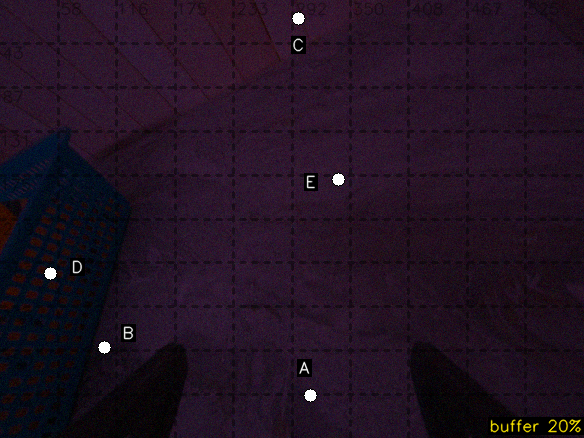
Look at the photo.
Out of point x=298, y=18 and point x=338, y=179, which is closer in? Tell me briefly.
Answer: Closer: point x=338, y=179
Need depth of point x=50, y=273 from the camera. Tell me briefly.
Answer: The depth is 257 millimetres.
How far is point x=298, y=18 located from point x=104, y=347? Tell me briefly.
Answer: 437 millimetres
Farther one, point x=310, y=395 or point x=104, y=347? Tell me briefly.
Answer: It's point x=104, y=347.
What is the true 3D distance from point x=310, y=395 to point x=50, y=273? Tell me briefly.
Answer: Roughly 276 millimetres in a straight line.
